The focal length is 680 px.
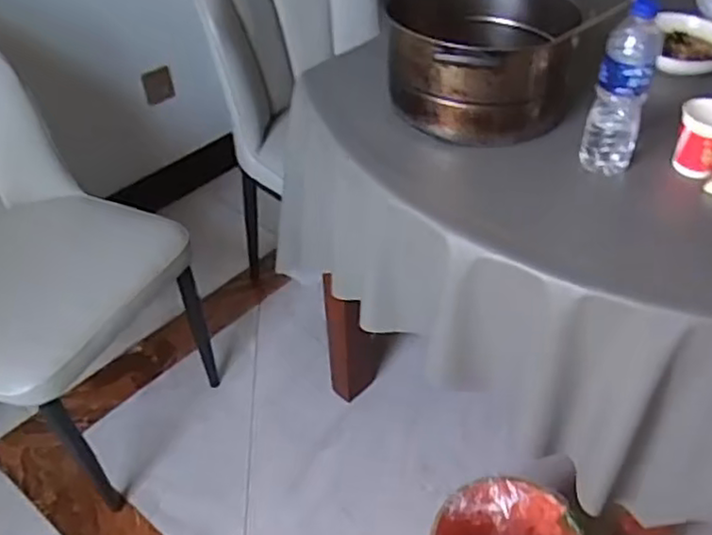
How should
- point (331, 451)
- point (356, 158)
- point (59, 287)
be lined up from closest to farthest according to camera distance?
1. point (356, 158)
2. point (59, 287)
3. point (331, 451)

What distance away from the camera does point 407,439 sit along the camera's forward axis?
59.00 inches

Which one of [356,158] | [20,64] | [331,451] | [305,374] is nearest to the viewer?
[356,158]

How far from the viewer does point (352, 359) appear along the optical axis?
155.3 centimetres

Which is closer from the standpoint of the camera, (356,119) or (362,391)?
(356,119)

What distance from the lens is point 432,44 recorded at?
86.7cm

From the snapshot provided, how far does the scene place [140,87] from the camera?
196.0cm

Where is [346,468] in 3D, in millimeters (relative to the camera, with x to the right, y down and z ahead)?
(-20, 436, 1450)

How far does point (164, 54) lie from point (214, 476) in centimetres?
111.0

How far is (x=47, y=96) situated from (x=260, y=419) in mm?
1070

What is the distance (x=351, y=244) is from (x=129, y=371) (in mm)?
937

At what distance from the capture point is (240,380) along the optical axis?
1.618 m

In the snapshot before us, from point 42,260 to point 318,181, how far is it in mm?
647

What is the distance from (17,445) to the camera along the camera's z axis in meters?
1.517

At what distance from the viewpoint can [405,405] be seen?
1566mm

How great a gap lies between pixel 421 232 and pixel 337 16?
862 mm

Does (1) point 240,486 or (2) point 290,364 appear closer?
(1) point 240,486

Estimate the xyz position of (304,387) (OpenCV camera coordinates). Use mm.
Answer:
(-121, 286, 1610)

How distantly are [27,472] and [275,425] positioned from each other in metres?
0.525

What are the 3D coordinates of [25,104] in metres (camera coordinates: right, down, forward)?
(-0.605, -0.297, 1.322)

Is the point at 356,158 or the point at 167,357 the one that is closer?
the point at 356,158

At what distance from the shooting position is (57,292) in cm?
128.2

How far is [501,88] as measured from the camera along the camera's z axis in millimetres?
889
